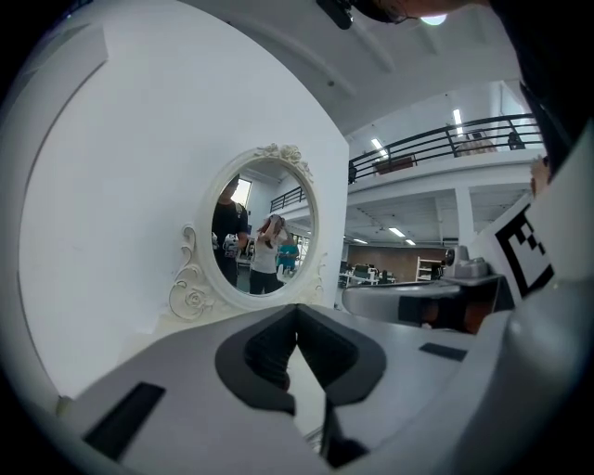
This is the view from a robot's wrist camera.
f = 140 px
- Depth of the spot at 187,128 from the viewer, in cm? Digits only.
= 33.8
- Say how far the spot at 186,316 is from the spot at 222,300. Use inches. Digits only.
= 5.2
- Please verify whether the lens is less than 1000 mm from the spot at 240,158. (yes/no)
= yes
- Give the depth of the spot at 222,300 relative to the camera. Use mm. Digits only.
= 414
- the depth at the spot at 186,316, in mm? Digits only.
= 337
